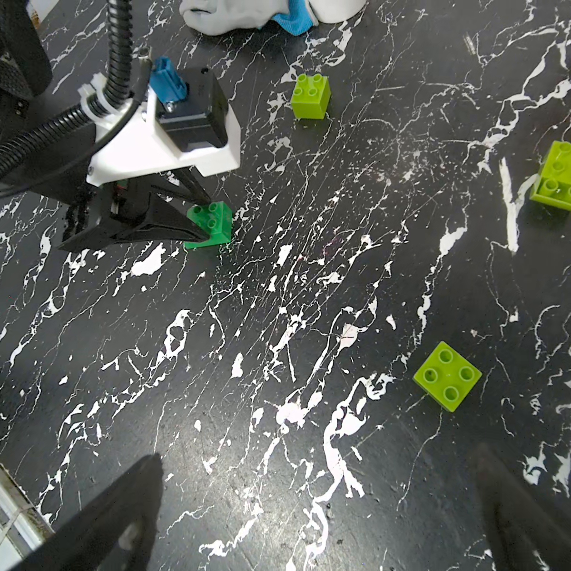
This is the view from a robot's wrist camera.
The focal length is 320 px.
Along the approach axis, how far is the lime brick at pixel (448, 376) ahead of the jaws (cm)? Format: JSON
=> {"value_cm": 10.6}
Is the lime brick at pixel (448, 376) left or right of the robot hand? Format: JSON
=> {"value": "right"}
